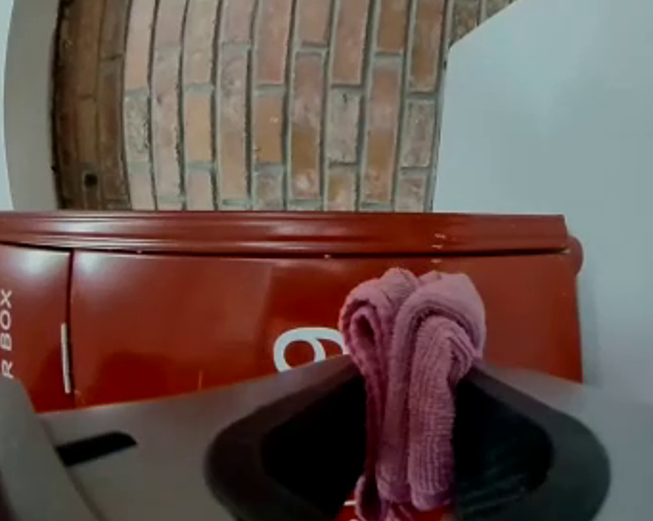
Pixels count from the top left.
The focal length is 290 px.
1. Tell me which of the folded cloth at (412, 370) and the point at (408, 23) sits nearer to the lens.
folded cloth at (412, 370)
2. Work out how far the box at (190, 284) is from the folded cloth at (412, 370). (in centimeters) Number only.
11
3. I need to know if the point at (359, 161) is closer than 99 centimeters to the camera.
yes
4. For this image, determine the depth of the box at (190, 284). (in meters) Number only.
0.14
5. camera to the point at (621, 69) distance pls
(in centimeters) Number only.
9
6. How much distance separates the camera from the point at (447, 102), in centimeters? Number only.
37
